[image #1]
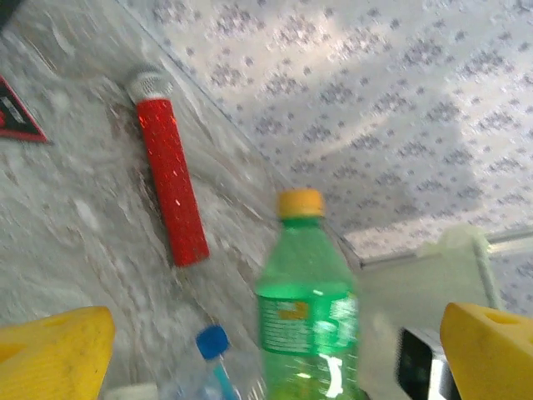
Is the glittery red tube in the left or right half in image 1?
Left.
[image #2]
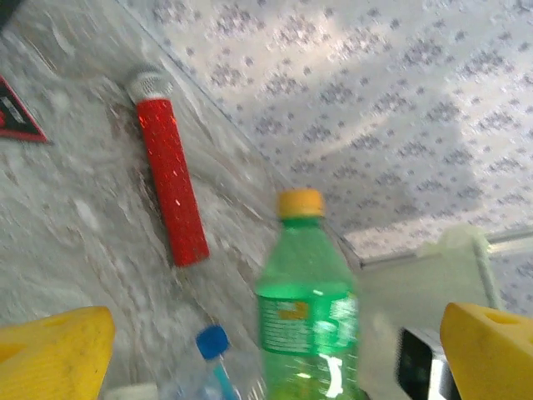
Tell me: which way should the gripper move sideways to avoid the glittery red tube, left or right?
Right.
